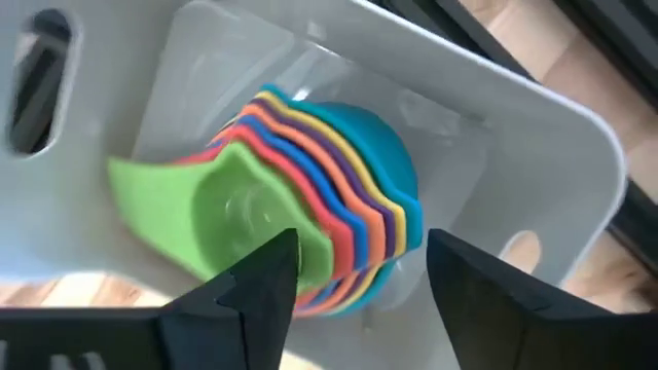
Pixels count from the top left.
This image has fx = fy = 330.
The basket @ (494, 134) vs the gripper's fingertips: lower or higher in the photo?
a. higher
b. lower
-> a
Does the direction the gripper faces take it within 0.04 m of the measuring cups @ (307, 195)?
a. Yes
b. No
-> a
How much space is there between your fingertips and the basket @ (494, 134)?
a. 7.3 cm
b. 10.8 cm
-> b
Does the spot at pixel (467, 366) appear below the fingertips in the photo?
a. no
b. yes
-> b
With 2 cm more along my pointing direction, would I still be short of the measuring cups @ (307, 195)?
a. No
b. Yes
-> a
